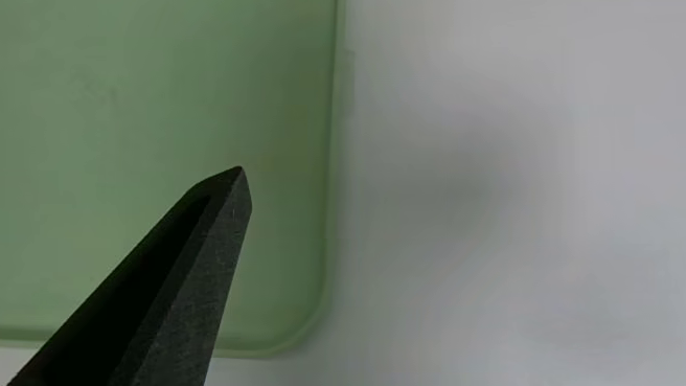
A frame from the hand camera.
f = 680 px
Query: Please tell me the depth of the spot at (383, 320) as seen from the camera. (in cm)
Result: 30 cm
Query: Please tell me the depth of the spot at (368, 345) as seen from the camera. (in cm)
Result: 30 cm
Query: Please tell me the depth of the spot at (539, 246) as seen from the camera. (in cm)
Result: 29 cm
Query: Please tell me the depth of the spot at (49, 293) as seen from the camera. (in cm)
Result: 33 cm
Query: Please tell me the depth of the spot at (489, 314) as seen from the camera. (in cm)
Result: 29 cm
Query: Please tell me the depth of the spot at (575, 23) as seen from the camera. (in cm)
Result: 30 cm
